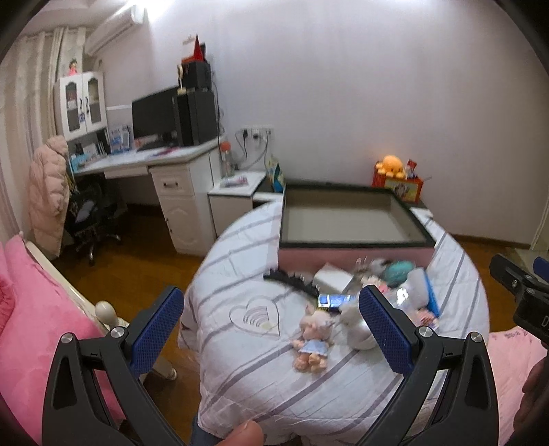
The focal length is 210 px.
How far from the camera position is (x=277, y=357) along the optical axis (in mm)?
210

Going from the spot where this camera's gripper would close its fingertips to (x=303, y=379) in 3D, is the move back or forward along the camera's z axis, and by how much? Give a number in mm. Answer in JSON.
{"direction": "forward", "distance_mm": 53}

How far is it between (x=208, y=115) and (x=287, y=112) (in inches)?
21.08

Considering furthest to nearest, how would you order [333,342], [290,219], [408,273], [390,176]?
[390,176], [290,219], [408,273], [333,342]

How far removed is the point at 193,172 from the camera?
113.4 centimetres

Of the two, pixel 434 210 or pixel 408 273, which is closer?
pixel 408 273

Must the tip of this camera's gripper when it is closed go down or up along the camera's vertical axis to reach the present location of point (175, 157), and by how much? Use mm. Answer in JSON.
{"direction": "up", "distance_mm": 414}

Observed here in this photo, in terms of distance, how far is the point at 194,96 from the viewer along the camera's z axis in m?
1.055

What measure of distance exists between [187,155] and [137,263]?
0.929m

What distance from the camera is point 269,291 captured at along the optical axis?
297mm

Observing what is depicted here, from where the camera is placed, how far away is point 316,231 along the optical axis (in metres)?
0.419

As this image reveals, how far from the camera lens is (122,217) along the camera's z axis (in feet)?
6.524

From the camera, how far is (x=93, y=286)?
1124 mm

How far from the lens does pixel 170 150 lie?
48.23 inches

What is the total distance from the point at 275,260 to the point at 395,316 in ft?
0.936

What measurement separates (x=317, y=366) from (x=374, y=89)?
1514 mm

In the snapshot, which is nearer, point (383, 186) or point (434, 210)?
point (383, 186)

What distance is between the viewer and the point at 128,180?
195.1 centimetres

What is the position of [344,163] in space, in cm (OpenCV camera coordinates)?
(53.0, -44.0, 138.9)

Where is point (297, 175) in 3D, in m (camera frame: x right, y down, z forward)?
(0.204, -0.368, 1.514)

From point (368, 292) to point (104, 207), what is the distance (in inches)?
75.68

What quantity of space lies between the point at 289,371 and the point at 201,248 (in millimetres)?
1295

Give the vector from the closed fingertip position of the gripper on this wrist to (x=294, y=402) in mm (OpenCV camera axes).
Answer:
(27, 149, 31)

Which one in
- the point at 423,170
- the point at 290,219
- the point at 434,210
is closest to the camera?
the point at 290,219

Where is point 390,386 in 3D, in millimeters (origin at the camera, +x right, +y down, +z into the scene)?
(137, 182, 156)

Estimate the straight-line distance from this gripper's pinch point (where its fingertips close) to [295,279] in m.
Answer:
0.181

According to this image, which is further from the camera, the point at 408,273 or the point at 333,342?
the point at 408,273
